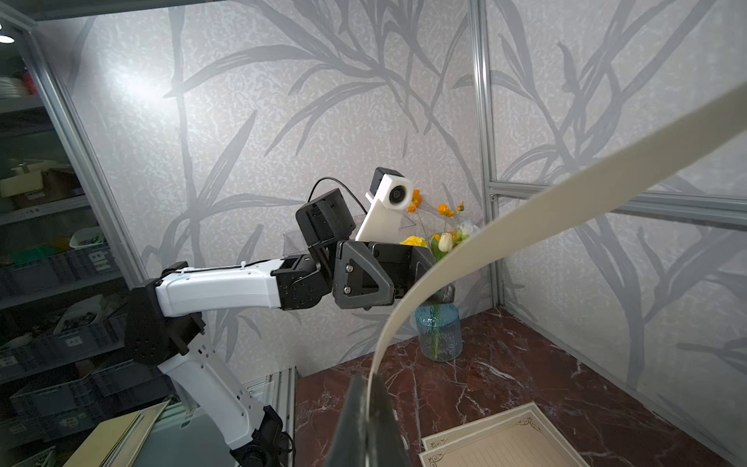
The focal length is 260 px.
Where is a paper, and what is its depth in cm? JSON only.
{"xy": [514, 438], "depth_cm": 51.3}
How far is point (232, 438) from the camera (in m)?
0.442
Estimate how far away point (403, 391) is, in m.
0.667
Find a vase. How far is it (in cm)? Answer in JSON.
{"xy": [437, 318], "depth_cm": 71.0}
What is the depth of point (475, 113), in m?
0.791
